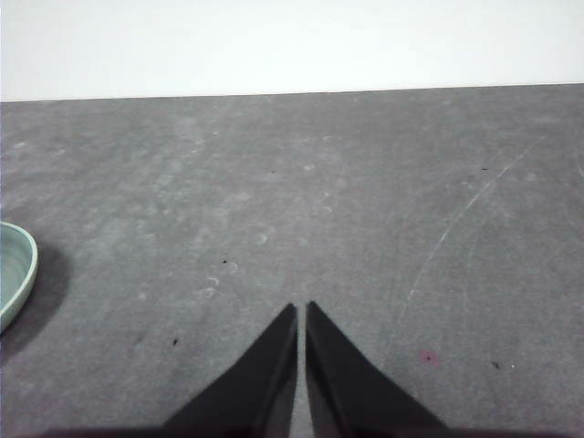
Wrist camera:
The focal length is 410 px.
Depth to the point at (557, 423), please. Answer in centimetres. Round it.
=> 21
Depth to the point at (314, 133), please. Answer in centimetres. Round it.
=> 55
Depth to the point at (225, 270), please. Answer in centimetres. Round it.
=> 32
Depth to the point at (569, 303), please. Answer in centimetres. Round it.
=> 27
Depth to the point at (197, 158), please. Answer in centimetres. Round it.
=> 50
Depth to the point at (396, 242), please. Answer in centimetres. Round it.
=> 34
